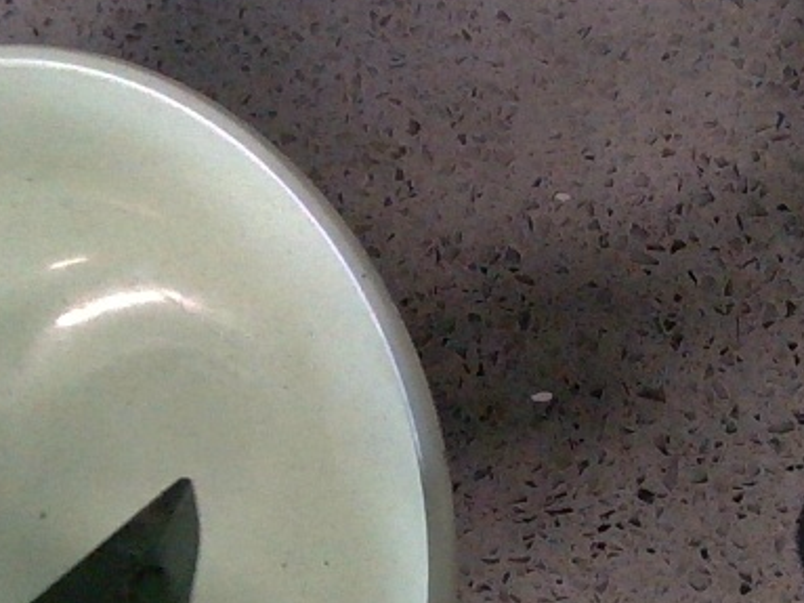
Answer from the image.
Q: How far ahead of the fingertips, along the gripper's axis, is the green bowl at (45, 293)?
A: 5.6 cm
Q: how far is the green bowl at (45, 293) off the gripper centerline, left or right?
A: 7.4 cm to the left
